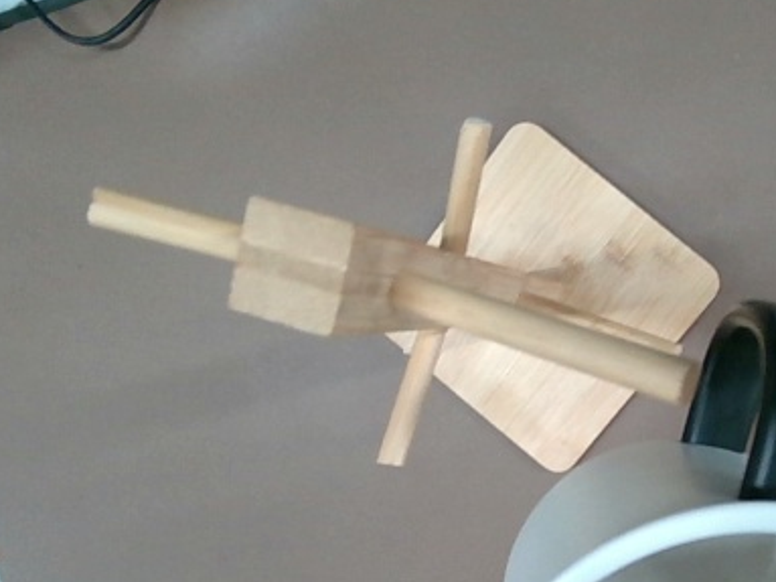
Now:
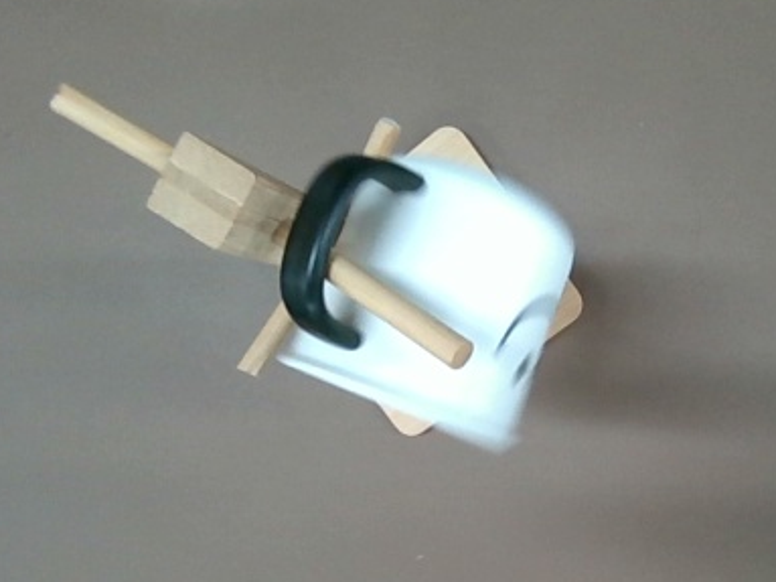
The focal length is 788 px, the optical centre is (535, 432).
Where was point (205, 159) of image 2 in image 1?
[284, 224]
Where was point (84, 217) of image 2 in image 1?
[171, 328]
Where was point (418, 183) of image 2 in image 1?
moved
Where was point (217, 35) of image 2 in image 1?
[255, 100]
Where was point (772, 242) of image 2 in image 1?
out of view
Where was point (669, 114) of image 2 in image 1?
[766, 32]
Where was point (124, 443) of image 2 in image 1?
[267, 549]
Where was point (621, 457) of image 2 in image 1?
out of view
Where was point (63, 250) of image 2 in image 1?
[160, 367]
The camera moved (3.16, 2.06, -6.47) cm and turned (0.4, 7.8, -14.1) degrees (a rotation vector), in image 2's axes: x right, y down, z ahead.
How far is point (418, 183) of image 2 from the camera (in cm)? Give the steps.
In image 1: it moved, so can't triangulate
Depth by eye ≈ 26.0 cm
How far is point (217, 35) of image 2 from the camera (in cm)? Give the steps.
In image 1: (255, 100)
Lens distortion: small
Without the rotation = (255, 100) rotated by (-0.4, -7.8, 14.1) degrees = (225, 15)
Parallax in y = 15 - 35 = -20 px
Pixels from centre = 15 - 432 = -417 px
Depth = (focal length · move down - pixels from centre · move ahead) / parallax = (788 · 2.06 - (-417) · (-6.47)) / (-20) = (1623.28 - 2697.99) / (-20) = -1074.71 / (-20) = 53.7 cm
